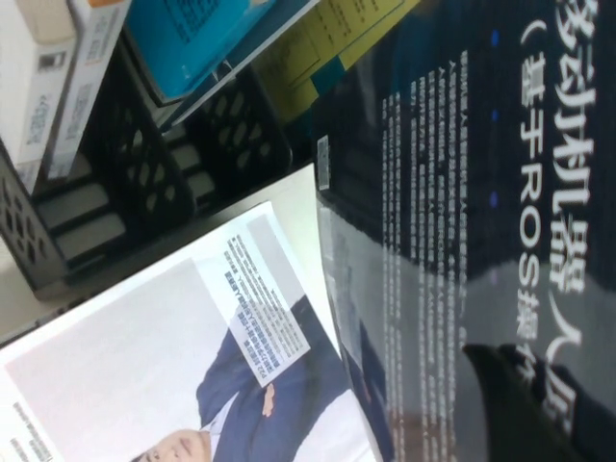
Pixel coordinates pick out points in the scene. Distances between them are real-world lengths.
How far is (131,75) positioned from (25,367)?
18.1 centimetres

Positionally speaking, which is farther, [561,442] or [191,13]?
[191,13]

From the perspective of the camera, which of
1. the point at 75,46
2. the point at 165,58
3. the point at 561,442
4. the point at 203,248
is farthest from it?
the point at 203,248

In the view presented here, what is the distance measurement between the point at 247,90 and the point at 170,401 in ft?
0.73

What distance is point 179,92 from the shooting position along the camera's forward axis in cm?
30.9

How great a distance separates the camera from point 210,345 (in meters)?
0.41

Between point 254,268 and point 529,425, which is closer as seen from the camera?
point 529,425

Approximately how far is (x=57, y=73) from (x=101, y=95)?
7.15 inches

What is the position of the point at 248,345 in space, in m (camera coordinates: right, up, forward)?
(-0.041, -0.079, 0.432)

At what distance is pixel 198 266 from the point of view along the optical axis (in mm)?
421

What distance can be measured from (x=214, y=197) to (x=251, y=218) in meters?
0.04

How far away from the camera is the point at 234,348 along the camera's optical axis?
0.42m

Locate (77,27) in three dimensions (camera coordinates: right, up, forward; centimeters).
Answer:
(-6.9, 6.4, 17.8)

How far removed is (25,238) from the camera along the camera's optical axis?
340 mm

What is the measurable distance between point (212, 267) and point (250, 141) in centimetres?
9.8

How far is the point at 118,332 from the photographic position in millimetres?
380

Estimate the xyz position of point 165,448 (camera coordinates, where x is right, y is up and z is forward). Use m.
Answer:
(-0.090, -0.136, 0.380)

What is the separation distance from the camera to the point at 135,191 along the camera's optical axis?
1.330 feet

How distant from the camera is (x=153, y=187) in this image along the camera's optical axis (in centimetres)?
38.2

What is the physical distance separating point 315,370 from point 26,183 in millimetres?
249

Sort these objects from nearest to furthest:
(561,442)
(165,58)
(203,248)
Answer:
(561,442) < (165,58) < (203,248)

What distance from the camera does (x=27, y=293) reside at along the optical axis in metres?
0.38

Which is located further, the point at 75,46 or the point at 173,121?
the point at 173,121
